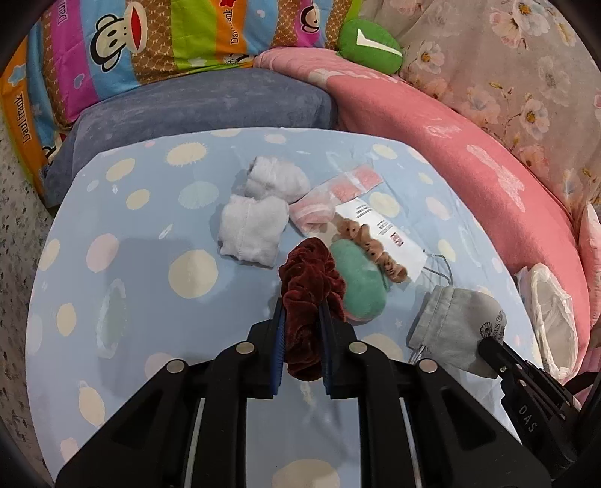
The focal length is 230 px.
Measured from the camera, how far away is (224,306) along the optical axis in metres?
0.174

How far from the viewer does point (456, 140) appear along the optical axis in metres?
0.445

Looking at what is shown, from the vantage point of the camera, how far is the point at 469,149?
0.436 meters

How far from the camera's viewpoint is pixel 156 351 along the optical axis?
14.0 cm

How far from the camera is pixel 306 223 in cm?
22.2

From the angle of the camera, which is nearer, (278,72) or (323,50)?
(278,72)

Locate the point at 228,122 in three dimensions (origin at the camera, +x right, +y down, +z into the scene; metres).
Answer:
(-0.156, -0.261, 0.431)

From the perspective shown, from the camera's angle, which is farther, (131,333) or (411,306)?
(411,306)

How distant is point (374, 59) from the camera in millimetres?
815

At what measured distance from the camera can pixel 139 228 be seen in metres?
0.200

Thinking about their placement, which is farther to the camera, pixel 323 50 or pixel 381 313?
pixel 323 50

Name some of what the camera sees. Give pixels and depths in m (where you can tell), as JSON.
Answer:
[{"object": "small pink packets", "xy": [338, 194], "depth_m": 0.266}, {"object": "dark red scrunchie", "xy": [307, 277], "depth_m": 0.121}, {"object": "flowered cloth", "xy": [507, 74]}, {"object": "grey-blue cushion", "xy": [194, 105], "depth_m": 0.396}, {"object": "striped monkey quilt", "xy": [150, 37]}]

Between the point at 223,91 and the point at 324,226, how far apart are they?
20.39 inches

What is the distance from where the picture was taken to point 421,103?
59.3cm

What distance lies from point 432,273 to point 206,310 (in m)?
0.235

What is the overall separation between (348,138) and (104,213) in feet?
1.310

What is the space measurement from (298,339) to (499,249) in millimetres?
526

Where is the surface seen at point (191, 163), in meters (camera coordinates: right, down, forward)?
(-0.146, -0.107, 0.271)
